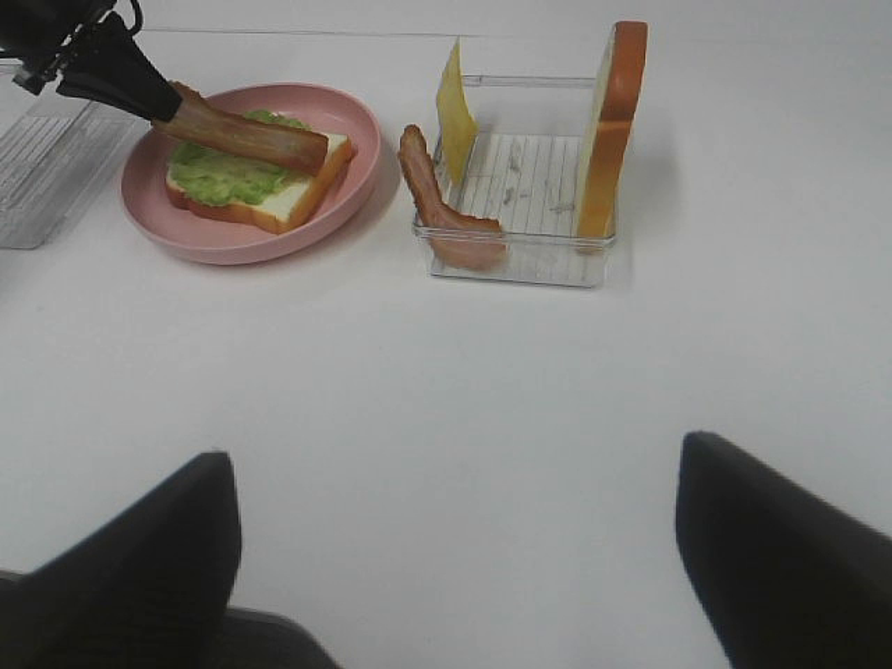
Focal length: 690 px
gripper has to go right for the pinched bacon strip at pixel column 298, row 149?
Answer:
nope
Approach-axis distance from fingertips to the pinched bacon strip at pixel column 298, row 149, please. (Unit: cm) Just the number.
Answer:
43.7
